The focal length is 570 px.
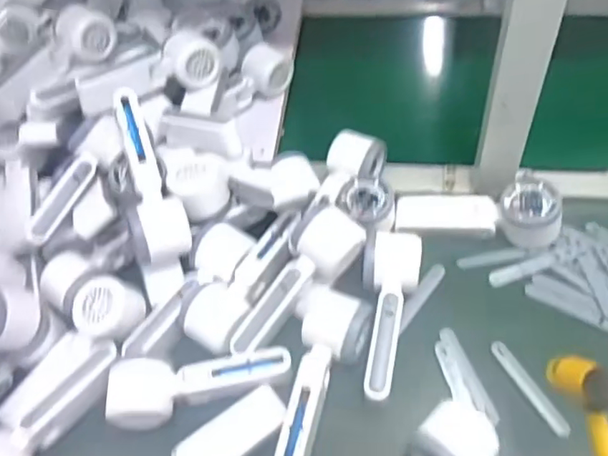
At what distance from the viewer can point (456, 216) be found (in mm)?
615

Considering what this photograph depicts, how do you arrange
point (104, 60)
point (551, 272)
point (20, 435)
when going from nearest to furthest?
point (20, 435) < point (551, 272) < point (104, 60)

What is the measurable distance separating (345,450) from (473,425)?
0.358ft

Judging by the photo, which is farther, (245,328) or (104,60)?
(104,60)

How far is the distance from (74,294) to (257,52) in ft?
1.204

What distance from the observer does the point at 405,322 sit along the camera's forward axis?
56.6 cm

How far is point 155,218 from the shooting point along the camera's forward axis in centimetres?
56.6

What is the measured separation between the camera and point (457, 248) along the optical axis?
1.971 ft

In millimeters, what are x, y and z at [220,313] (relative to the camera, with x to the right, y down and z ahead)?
(-81, 82, 557)

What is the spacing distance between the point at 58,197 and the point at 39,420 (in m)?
0.209

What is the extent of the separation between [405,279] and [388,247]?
3.8 cm

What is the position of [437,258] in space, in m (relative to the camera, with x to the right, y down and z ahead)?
(0.142, 0.031, 0.603)

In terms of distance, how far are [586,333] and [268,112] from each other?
1.445 ft

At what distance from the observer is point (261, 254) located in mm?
577

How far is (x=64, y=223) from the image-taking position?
22.54 inches

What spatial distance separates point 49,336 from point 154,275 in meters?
0.119

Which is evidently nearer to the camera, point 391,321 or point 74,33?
point 391,321

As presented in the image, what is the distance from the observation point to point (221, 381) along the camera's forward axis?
0.506 m

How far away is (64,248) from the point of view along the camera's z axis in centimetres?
61.5

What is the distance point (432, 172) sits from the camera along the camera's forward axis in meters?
0.681

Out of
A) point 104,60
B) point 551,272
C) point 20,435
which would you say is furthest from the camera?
point 104,60

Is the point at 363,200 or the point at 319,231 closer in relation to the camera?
the point at 319,231

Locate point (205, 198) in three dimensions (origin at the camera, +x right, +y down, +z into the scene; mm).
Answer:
(-101, -31, 584)
